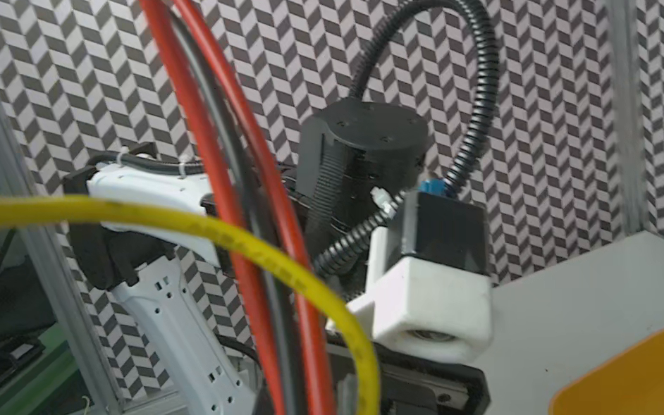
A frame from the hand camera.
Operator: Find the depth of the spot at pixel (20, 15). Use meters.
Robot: 0.598
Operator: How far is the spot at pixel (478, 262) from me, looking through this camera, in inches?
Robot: 6.3
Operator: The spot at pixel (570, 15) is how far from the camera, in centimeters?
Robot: 81.0
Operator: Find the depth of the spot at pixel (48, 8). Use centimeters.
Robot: 60.4
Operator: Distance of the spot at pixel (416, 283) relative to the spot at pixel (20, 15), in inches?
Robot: 27.4
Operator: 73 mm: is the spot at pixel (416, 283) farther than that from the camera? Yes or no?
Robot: yes
